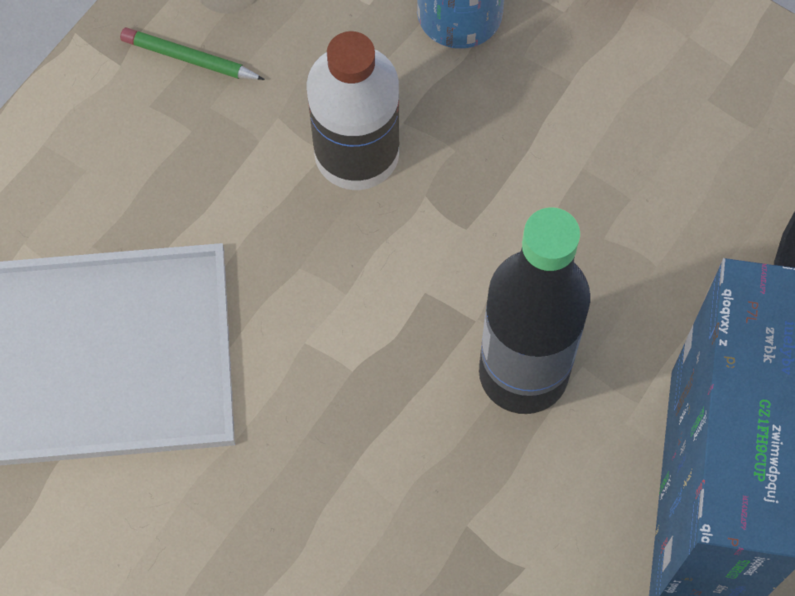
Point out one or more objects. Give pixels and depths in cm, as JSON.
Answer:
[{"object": "bottle", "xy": [535, 316], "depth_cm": 96.8}]

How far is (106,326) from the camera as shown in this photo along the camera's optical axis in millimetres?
1134

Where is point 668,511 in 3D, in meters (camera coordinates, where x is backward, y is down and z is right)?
(-1.028, 0.129, 0.164)

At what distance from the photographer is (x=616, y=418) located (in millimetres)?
1113

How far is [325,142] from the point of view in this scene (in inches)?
44.06

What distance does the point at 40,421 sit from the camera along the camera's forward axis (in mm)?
1111

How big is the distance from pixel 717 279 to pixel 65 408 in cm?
43.7

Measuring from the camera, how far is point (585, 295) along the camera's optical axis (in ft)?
3.228

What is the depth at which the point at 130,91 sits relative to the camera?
120.1 centimetres

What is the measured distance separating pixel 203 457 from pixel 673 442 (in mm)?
302

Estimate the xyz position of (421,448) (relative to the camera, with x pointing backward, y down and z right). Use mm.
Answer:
(-1106, 98, 15)

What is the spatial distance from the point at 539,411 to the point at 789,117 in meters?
0.282

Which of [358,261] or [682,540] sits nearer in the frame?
[682,540]

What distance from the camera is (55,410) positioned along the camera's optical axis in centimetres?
111.4

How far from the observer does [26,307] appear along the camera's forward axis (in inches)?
44.86

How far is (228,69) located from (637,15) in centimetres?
29.6

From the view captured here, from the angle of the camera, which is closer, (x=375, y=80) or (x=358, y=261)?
(x=375, y=80)
